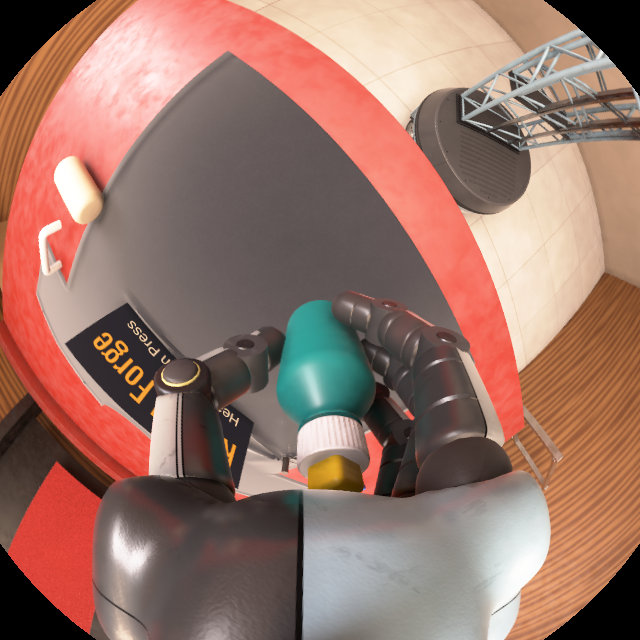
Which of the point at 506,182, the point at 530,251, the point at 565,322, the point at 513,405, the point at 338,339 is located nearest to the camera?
the point at 338,339

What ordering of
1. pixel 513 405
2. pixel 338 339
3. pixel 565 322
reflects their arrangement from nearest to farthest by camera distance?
pixel 338 339 → pixel 513 405 → pixel 565 322

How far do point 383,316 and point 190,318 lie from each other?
35.4 centimetres

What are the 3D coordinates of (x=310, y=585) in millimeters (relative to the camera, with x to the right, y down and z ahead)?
(-1, 27, 13)

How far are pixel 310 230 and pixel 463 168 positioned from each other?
30.28 inches

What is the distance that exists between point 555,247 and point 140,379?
216.0 centimetres

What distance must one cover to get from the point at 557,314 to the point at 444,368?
2210 millimetres

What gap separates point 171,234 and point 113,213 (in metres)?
0.151

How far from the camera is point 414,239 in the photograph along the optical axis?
1.046ft

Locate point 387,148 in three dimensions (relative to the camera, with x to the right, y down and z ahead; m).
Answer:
(0.096, -0.244, 0.263)

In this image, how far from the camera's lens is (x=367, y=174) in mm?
281

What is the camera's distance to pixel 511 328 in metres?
1.249

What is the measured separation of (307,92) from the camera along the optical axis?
0.737ft

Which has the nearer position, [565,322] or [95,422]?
[95,422]

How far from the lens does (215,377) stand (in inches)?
3.97

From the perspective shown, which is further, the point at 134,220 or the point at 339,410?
the point at 134,220

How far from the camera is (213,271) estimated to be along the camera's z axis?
0.332 metres

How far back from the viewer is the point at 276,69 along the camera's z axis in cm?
20.3

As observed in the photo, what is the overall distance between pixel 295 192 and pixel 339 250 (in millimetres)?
104

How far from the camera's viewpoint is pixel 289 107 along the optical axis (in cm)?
23.4

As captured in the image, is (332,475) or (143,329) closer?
(332,475)

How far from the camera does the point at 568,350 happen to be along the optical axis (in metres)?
1.117

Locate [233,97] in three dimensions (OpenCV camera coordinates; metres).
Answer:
(-0.128, -0.330, 0.220)
